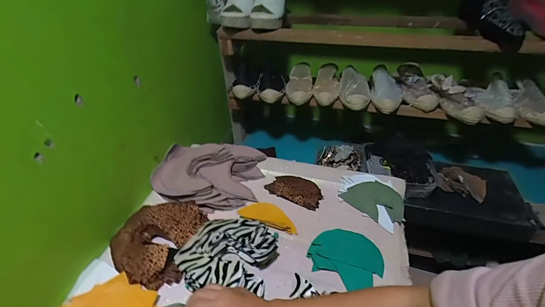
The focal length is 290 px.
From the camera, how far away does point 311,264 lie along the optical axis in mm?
592

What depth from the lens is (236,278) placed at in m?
0.51

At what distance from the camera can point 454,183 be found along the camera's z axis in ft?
2.90

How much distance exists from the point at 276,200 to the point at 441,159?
66.7 cm

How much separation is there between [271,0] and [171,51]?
0.976ft

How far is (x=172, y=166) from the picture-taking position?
0.78m

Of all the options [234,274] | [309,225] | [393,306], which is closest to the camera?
[393,306]

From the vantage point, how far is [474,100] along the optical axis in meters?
0.78

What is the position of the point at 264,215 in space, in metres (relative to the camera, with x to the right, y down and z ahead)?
(-0.019, 0.144, 0.674)

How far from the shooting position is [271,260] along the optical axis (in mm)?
598

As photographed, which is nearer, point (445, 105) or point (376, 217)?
point (376, 217)

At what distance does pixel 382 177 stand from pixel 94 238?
67.7 cm

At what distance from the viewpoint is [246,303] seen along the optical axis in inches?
16.19

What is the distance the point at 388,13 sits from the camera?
2.862 ft

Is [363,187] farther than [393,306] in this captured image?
Yes

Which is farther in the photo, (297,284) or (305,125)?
(305,125)

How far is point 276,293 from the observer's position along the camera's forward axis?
0.54m

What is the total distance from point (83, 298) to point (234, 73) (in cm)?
70.8

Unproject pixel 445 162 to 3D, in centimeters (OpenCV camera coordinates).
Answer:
(60.4, 3.1, 100.9)

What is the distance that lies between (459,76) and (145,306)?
1.04 m

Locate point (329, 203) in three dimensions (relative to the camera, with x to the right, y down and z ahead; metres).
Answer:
(0.140, 0.123, 0.709)

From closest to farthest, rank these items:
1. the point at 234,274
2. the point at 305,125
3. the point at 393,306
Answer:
1. the point at 393,306
2. the point at 234,274
3. the point at 305,125

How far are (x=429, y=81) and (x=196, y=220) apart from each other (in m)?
0.74
